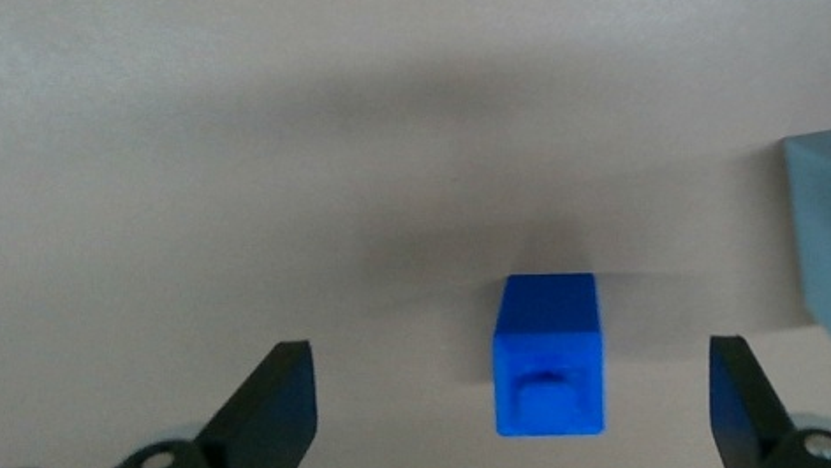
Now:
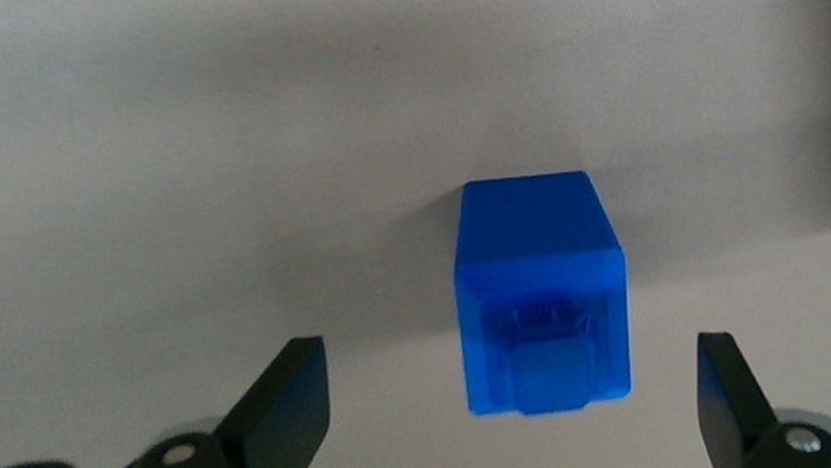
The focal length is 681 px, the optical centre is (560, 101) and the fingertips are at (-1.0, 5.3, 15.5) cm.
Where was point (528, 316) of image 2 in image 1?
[537, 372]
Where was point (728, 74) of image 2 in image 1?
[700, 211]
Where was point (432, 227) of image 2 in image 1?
[482, 304]
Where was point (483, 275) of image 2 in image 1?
[510, 341]
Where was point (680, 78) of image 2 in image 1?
[666, 211]
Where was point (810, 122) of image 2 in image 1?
[760, 249]
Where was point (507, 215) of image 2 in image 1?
[533, 302]
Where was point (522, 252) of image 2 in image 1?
[537, 328]
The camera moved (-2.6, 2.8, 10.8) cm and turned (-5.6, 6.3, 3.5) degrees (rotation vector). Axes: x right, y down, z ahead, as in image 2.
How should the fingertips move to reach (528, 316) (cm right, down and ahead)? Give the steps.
Same point in image 1: (537, 372)
Lens distortion: small
With the camera's turn undone = (537, 372) rotated by (5.6, -6.3, -3.5) degrees = (478, 303)
Shift in x = 478 - 528 = -50 px
Pixels from centre = 478 - 560 = -82 px
Depth = (focal length · move right - pixels from centre · move ahead) / shift = (681 · (-2.6) - (-82) · 10.8) / (-50) = (-1770.6 - (-885.6)) / (-50) = -885 / (-50) = 17.7 cm
Right of the camera = (x - centre x) · depth / focal length = (528 - 560) · 17.7 / 681 = -0.8 cm
Down from the camera = (y - centre y) · depth / focal length = (316 - 101) · 17.7 / 681 = 5.6 cm
From the fingertips = (right, down, depth) - fingertips = (-0.8, 5.6, 17.7) - (-1.0, 5.3, 15.5) = (0.2, 0.3, 2.2) cm
Between the fingers? no
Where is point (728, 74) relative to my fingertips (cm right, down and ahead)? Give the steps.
Same point in image 1: (700, 211)
Lens distortion: small
With the camera's turn undone = (700, 211) rotated by (5.6, -6.3, -3.5) degrees = (627, 136)
Shift in x = 627 - 728 = -101 px
Pixels from centre = 627 - 560 = 67 px
Depth = (focal length · move right - pixels from centre · move ahead) / shift = (681 · (-2.6) - 67 · 10.8) / (-101) = (-1770.6 - 723.6) / (-101) = -2494.2 / (-101) = 24.7 cm
Right of the camera = (x - centre x) · depth / focal length = (728 - 560) · 24.7 / 681 = 6.1 cm
Down from the camera = (y - centre y) · depth / focal length = (74 - 101) · 24.7 / 681 = -1.0 cm
From the fingertips = (right, down, depth) - fingertips = (6.1, -1.0, 24.7) - (-1.0, 5.3, 15.5) = (7.1, -6.3, 9.2) cm
Between the fingers? no
